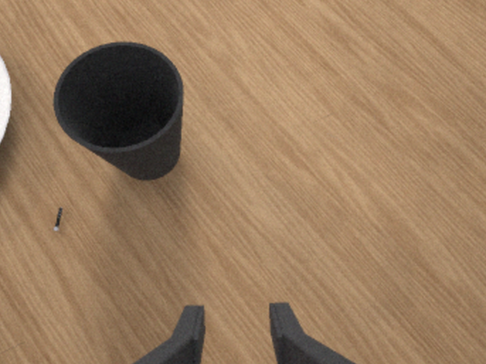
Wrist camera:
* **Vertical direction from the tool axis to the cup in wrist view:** Up.
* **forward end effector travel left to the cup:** 11.4 cm.
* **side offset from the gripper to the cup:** 9.3 cm to the left.
